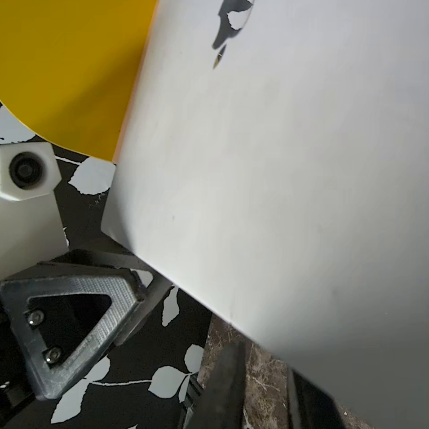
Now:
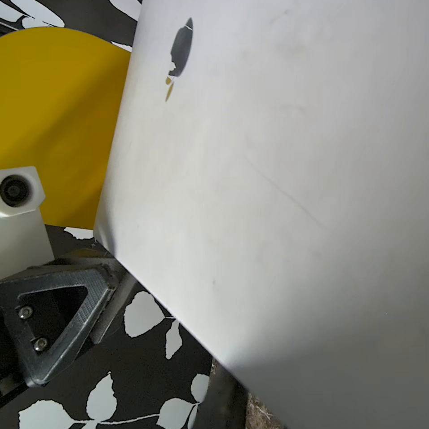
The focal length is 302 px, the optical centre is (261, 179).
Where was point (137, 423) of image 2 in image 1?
[129, 387]
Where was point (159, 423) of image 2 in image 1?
[151, 389]
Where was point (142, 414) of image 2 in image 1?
[134, 378]
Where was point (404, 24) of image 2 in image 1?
out of view
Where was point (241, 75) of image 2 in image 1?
out of view
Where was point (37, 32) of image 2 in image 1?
out of view
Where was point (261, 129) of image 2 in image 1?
out of view
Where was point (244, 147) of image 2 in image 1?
out of view
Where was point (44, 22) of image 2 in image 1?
out of view
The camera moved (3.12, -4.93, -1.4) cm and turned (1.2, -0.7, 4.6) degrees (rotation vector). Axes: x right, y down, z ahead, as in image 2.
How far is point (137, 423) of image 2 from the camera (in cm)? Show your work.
Match in image 1: (129, 387)
Lens distortion: small, but non-square pixels can throw off triangulation
Depth by eye ≈ 73.9 cm
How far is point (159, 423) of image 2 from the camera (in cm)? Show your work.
Match in image 1: (151, 389)
Lens distortion: small, but non-square pixels can throw off triangulation
Depth by eye ≈ 77.0 cm
